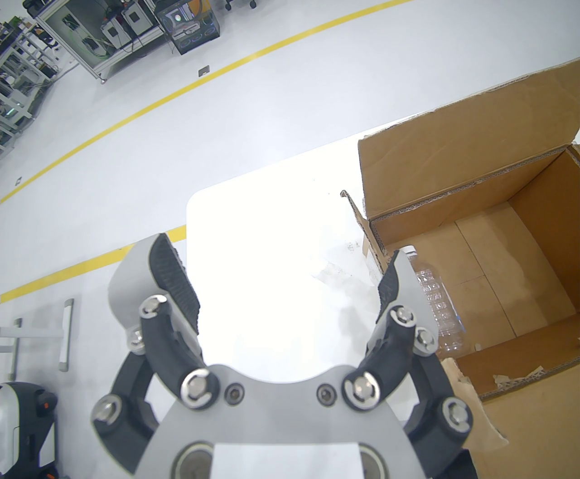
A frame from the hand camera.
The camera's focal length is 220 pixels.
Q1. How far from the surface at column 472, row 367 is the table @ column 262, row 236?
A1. 43.6 centimetres

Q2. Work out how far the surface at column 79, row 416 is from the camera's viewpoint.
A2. 115.0 centimetres

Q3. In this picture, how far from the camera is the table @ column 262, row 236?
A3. 52.1 centimetres

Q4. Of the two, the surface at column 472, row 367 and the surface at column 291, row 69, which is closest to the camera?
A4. the surface at column 472, row 367

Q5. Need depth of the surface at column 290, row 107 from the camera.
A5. 148.3 centimetres

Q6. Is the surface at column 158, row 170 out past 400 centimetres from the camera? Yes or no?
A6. no

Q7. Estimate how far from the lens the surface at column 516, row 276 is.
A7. 35.2 centimetres

